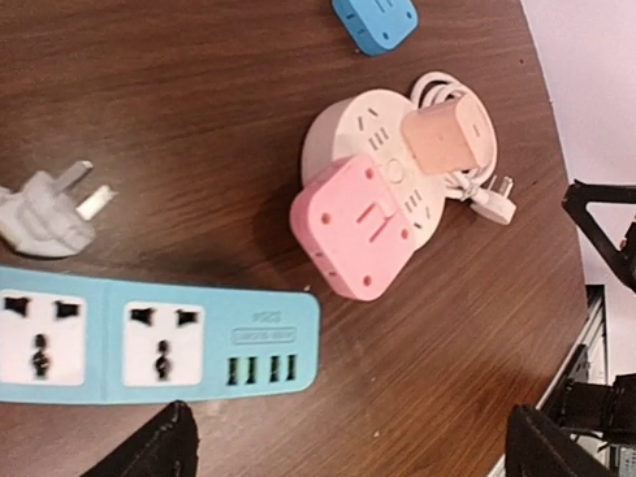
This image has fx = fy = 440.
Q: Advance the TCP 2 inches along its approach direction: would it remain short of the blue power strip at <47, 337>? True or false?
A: false
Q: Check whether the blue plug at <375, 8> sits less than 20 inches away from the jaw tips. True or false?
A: true
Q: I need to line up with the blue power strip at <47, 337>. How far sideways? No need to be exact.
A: left: 4 inches
